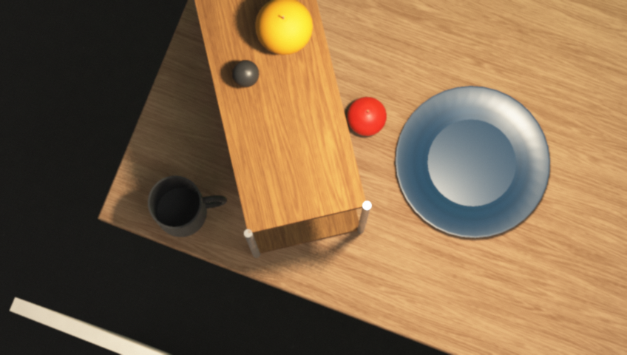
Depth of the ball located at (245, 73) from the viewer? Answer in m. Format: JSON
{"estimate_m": 1.88}
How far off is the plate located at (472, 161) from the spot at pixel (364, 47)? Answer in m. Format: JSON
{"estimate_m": 0.26}
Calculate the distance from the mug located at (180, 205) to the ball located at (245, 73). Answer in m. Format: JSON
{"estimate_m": 0.36}
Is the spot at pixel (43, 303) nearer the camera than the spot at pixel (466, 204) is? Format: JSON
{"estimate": false}
